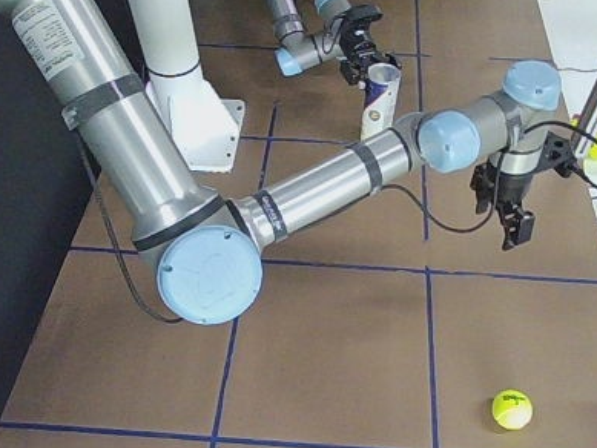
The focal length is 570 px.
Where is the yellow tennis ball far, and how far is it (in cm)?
(511, 408), 99.8 cm
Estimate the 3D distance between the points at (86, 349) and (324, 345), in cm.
47.2
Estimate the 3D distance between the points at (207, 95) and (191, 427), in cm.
78.9
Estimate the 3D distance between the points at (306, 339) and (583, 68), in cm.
137.9
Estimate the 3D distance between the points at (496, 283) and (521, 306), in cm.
7.1
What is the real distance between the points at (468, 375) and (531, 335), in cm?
16.8
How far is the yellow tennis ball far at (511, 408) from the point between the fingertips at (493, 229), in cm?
31.9
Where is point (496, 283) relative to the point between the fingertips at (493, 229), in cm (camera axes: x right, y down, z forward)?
7.0, 9.6, 20.8
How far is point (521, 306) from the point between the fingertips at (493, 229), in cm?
25.2
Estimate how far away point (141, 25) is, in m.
1.190
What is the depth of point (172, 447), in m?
1.012
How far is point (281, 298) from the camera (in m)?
1.193
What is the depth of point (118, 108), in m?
0.589
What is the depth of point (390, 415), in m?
1.051
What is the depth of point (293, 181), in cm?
81.5
